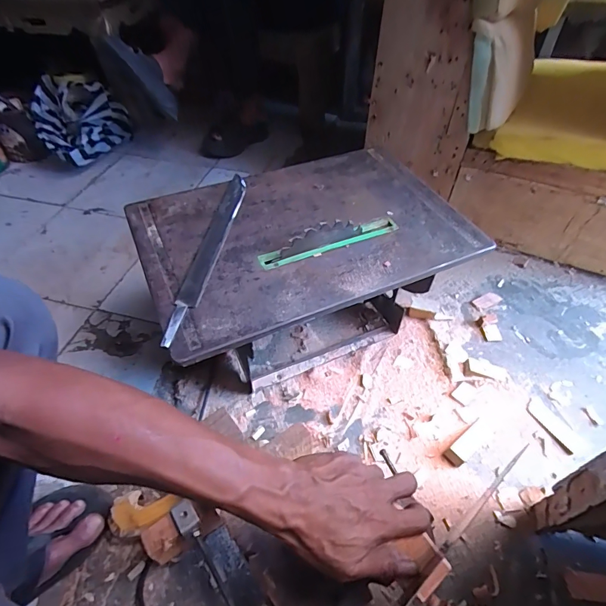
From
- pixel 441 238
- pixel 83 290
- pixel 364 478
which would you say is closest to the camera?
pixel 364 478

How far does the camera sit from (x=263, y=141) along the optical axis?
1.250 meters

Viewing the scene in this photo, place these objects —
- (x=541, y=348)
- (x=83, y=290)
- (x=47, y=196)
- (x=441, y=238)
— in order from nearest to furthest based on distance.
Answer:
(x=441, y=238) < (x=541, y=348) < (x=83, y=290) < (x=47, y=196)

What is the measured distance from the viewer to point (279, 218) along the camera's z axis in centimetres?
63.3

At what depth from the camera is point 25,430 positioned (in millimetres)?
274

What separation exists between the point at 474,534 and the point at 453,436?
141mm

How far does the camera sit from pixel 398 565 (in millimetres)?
330

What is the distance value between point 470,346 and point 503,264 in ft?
0.907

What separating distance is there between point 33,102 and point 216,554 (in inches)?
46.44

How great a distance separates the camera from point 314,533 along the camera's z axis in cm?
33.0

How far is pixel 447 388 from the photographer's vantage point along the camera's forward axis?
2.300 feet

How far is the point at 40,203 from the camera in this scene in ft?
3.389

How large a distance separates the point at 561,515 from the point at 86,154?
4.251ft

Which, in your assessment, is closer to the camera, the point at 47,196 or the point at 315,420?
the point at 315,420

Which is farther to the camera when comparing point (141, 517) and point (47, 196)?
point (47, 196)

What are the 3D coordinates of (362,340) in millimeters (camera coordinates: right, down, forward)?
(118, 74, 772)

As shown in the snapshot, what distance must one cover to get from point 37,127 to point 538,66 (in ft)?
4.314

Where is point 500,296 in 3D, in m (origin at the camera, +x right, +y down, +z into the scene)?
(0.428, -0.015, 0.853)

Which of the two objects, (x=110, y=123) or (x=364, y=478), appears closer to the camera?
(x=364, y=478)

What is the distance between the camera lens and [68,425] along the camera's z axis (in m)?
0.282

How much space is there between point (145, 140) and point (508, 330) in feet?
3.760

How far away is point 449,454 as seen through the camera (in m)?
0.619

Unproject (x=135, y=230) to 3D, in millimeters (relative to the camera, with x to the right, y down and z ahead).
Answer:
(-258, -111, 605)
